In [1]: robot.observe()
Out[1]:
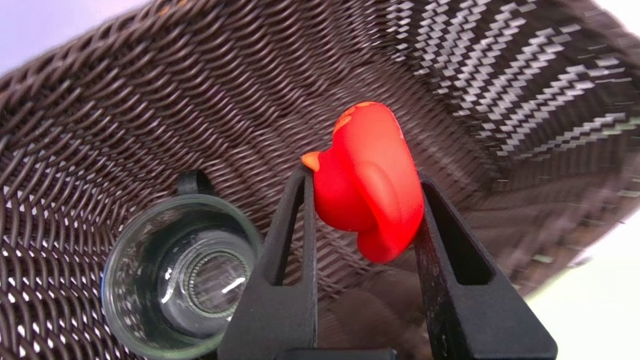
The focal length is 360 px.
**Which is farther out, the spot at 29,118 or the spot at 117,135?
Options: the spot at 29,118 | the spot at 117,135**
the spot at 117,135

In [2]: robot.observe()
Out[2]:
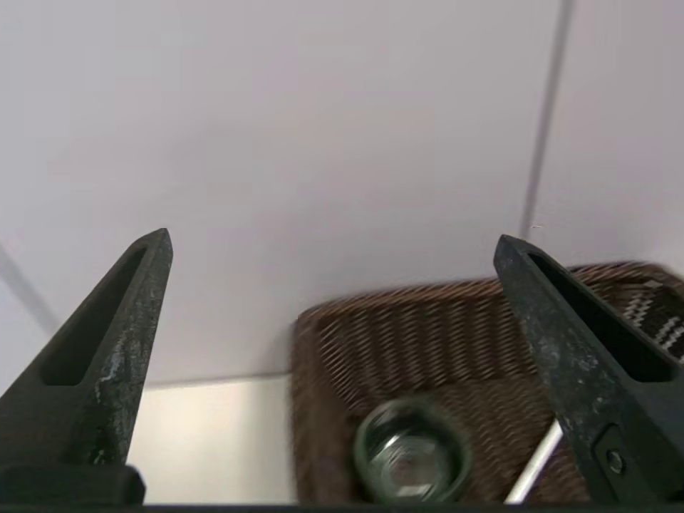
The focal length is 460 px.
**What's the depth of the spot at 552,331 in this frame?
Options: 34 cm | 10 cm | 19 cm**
10 cm

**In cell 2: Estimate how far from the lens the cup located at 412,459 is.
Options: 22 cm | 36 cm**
36 cm

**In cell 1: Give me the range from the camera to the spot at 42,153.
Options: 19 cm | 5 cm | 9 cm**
19 cm

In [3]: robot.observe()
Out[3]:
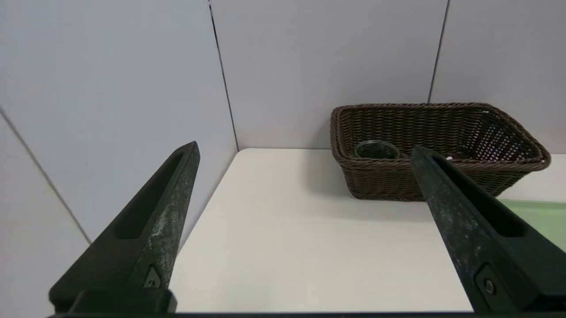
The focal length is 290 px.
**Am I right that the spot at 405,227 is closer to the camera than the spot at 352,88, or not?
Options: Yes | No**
Yes

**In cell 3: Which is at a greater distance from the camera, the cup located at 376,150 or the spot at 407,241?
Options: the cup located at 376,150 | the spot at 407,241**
the cup located at 376,150

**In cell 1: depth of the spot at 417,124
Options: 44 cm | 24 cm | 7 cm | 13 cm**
24 cm

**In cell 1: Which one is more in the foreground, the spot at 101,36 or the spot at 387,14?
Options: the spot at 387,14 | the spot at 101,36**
the spot at 101,36

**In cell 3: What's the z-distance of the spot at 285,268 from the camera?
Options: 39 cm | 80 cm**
39 cm

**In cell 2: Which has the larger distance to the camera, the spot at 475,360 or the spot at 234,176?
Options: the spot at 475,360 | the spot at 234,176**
the spot at 475,360

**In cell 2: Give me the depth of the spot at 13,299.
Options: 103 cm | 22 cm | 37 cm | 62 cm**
37 cm

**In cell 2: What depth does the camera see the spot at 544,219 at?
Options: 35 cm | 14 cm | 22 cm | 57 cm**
35 cm

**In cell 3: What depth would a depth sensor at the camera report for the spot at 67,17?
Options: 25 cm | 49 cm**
25 cm

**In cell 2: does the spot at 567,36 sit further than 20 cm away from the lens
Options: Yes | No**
Yes

